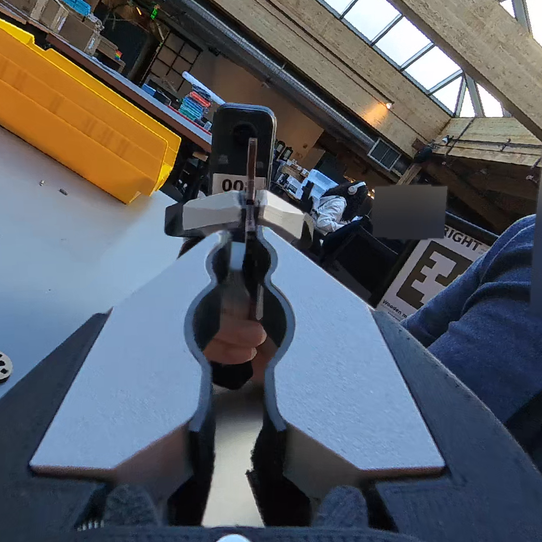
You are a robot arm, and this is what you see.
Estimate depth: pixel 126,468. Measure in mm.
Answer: Around 63 millimetres
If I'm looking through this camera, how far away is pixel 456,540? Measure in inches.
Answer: Around 2.3 inches
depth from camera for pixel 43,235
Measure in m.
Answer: Around 0.335 metres
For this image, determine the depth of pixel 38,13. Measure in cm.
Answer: Around 396.7 centimetres
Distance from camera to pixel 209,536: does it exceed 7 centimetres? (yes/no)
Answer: No
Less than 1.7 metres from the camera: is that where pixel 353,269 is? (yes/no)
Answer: No
